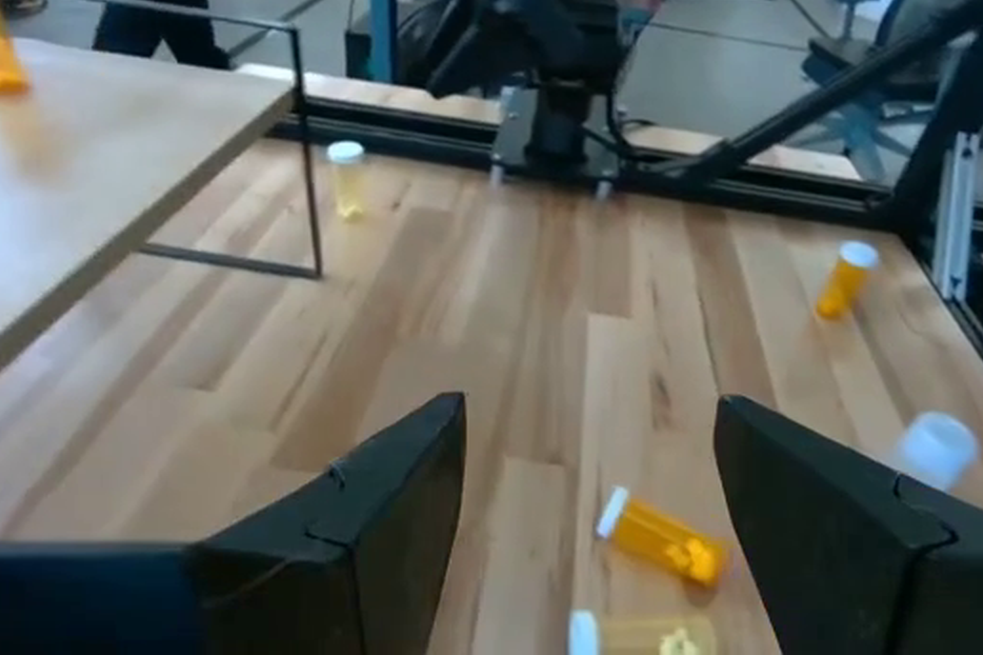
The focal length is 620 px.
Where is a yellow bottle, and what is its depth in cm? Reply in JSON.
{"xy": [646, 532], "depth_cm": 31.2}
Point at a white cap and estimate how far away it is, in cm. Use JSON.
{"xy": [345, 151], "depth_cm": 49.2}
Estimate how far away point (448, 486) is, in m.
0.091
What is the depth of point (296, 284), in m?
0.451
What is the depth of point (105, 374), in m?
0.367
